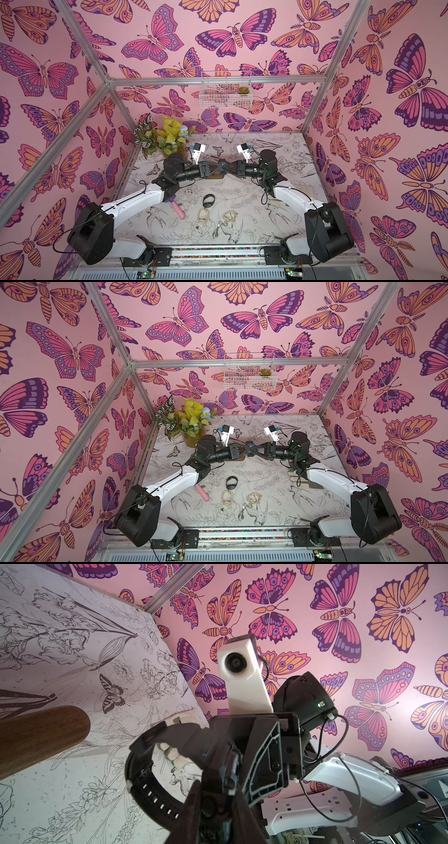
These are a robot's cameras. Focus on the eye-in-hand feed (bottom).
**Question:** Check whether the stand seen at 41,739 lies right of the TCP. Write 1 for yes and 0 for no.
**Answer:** 0

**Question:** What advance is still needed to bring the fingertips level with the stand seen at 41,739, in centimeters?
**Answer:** 7.0 cm more.

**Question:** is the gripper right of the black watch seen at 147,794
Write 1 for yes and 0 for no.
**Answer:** 1

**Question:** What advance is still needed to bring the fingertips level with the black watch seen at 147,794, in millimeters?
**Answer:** Around 14 mm to go.

